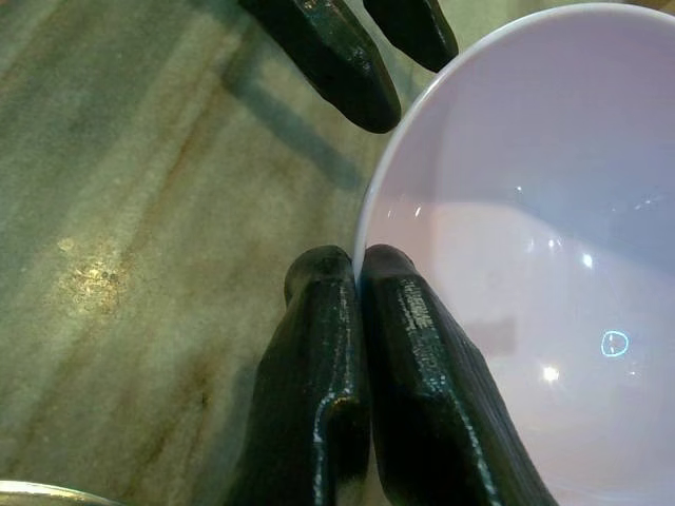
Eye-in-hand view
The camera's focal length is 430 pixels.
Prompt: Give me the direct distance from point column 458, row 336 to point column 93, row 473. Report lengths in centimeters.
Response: 10.9

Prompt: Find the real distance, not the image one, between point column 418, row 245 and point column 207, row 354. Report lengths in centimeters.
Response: 7.6

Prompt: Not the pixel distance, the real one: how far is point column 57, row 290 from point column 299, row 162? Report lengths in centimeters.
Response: 9.7

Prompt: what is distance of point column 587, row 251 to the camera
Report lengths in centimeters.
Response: 14.5

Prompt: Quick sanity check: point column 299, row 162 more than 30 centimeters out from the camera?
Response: No.

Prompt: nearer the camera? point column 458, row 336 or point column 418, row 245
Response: point column 458, row 336

